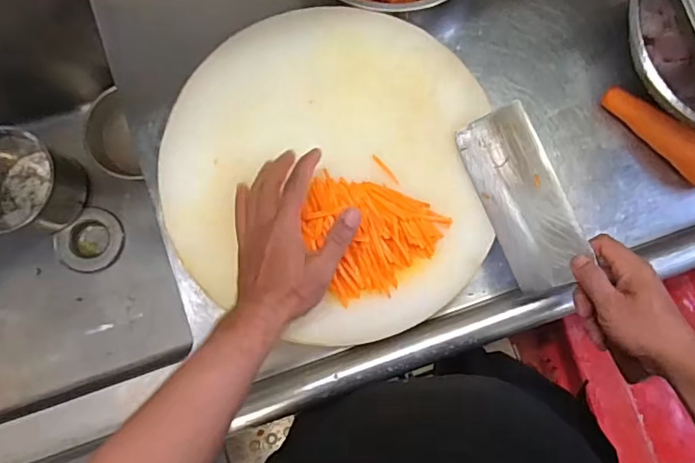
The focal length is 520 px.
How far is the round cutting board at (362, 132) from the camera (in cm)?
55.2
